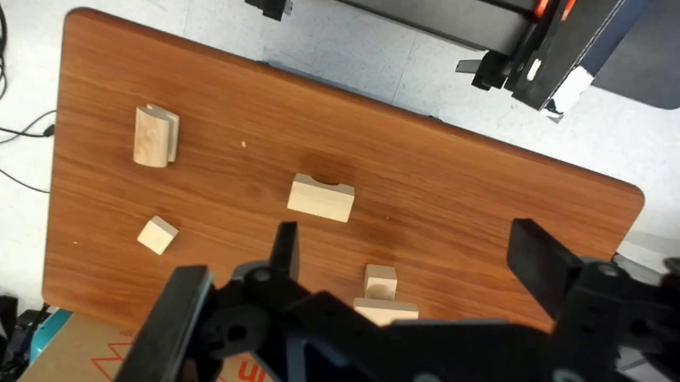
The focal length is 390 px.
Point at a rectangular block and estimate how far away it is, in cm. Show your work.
Position in the image: (320, 199)
Opposite edges: (291, 190), (352, 205)
Apparent size = sqrt((352 - 291)^2 + (205 - 190)^2) = 63 px
Real size ≈ 6.2 cm
Distance from the camera = focal length * real size / apparent size = 390 * 6.2 / 63 = 38.4 cm
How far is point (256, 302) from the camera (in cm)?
10.6
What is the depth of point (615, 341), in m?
0.083
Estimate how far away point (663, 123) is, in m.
1.140
